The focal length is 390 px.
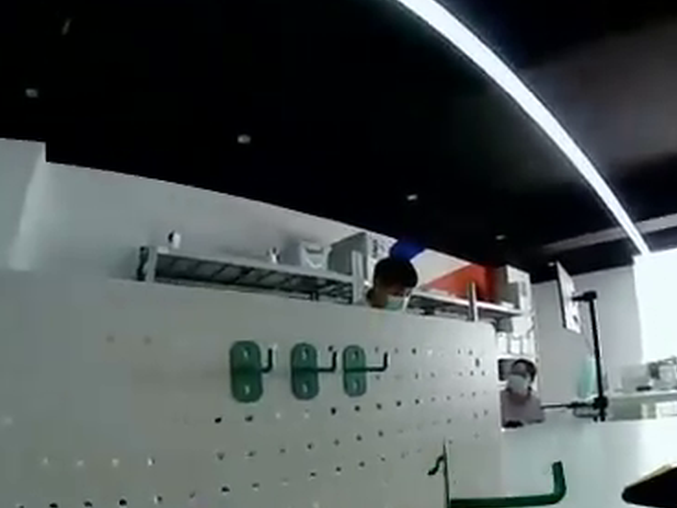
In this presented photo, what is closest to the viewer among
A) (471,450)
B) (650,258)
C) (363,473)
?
(363,473)

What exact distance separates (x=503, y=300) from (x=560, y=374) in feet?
4.403

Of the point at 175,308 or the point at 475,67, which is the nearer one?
the point at 175,308

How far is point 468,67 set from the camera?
7.187ft

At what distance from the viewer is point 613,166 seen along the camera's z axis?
3059mm

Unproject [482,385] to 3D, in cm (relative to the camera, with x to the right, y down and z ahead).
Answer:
(17.7, 16.2, 43.8)

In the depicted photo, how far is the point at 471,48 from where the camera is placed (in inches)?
64.43

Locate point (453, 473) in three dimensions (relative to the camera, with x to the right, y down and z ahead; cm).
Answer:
(11.9, 24.0, 36.5)

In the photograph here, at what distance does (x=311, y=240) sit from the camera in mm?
3436

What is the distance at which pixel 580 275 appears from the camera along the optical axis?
4.981 m

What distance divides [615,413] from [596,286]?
274.4 cm

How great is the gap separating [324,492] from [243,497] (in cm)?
7.3

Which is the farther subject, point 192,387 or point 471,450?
point 471,450

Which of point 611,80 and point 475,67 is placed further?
point 611,80

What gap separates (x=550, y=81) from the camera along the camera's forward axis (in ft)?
7.434

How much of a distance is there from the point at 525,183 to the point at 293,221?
7.130 ft

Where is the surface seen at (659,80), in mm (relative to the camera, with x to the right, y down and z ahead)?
(2144, -1459, 1928)

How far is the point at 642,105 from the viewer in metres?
2.227

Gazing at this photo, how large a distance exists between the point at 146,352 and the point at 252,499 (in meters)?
0.127

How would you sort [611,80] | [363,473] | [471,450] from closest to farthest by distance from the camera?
1. [363,473]
2. [471,450]
3. [611,80]

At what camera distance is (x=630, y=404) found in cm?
249.5

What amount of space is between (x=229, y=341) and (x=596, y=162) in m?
3.854

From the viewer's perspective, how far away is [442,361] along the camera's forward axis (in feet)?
1.312
